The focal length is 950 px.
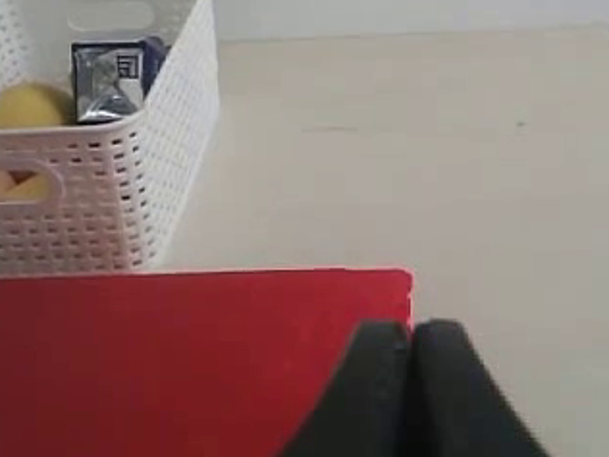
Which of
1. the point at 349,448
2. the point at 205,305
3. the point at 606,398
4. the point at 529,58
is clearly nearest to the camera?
the point at 349,448

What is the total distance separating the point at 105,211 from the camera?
0.446 metres

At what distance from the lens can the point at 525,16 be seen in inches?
26.39

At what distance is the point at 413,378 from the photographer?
0.101 meters

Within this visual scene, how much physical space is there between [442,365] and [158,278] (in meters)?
0.345

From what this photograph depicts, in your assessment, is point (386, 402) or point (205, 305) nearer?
point (386, 402)

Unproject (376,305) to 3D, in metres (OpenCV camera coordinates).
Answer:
(0.031, 0.033, 0.416)

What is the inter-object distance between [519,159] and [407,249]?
106 mm

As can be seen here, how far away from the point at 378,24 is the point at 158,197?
28.1 cm

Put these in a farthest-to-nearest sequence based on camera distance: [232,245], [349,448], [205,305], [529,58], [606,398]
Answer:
[529,58], [232,245], [205,305], [606,398], [349,448]

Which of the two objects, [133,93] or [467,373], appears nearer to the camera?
[467,373]

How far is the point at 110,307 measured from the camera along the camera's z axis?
1.413 feet

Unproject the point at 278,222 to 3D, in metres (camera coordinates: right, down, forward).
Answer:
(-0.013, -0.003, 0.500)

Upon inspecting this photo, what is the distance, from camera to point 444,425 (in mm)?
92

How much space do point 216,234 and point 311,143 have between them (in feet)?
0.323

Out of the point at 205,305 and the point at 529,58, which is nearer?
the point at 205,305

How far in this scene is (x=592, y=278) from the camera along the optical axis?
436 mm

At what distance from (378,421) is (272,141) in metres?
0.485

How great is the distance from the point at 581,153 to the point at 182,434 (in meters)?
0.281

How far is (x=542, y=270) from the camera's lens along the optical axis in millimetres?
445

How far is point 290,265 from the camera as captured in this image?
468 millimetres

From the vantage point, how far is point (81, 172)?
1.416 feet

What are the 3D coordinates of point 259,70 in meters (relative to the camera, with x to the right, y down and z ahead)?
(-0.032, -0.109, 0.657)
